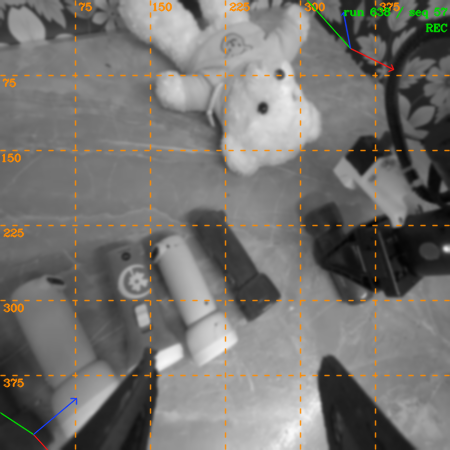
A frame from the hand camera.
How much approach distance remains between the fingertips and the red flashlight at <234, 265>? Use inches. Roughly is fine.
about 6 inches
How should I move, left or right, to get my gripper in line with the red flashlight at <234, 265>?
left
